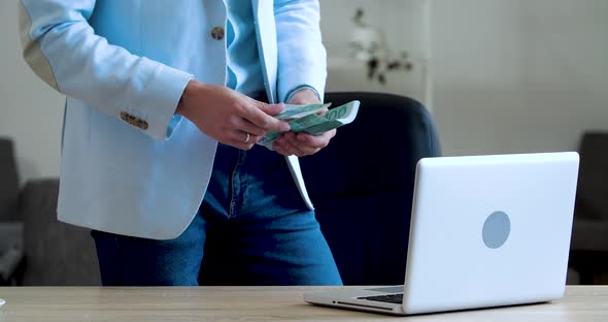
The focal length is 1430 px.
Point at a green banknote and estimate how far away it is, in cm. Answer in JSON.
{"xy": [316, 121], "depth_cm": 195.2}
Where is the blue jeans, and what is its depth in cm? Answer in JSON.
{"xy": [230, 233], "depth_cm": 212.4}
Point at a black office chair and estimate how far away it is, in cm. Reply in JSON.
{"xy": [370, 184], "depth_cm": 252.2}
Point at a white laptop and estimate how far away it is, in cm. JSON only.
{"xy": [479, 236], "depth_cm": 176.7}
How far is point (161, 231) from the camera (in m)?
2.040
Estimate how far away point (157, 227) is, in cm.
204.0
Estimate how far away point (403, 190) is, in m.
2.510
